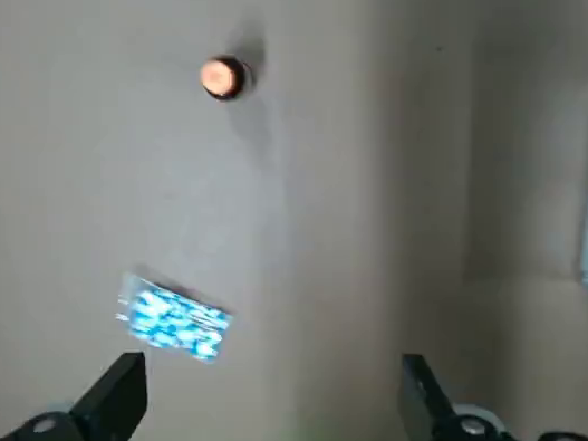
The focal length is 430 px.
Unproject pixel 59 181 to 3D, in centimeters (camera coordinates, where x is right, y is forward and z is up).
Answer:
(-29.6, 54.8, 5.0)

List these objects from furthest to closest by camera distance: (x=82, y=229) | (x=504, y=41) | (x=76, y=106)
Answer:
(x=82, y=229), (x=76, y=106), (x=504, y=41)

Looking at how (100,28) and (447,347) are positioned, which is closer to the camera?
(100,28)

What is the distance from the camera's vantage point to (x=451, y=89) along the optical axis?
49.4 centimetres

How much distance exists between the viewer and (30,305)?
0.602 m

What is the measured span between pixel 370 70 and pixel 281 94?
10.6 centimetres

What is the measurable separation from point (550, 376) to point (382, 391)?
236mm

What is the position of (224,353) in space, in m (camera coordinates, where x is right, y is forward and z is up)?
(-0.097, 0.610, -0.187)

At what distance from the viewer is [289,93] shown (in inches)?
19.84

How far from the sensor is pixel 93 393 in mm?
112

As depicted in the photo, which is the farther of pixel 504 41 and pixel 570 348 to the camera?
pixel 570 348

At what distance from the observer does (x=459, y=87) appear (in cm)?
49.3

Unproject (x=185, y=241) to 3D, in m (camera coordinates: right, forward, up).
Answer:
(-0.140, 0.564, -0.027)

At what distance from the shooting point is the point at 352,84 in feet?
1.633

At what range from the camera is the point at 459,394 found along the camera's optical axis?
2.012 feet

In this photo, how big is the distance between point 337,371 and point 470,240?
25.6cm

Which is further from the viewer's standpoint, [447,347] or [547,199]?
[447,347]

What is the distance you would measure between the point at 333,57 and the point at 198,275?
32.2cm

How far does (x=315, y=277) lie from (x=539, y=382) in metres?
0.355

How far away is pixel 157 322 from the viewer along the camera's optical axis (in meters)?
0.595

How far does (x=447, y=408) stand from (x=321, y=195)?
1.438 ft

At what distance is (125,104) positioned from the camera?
1.693 feet

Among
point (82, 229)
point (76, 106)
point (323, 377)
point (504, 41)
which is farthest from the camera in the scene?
point (323, 377)
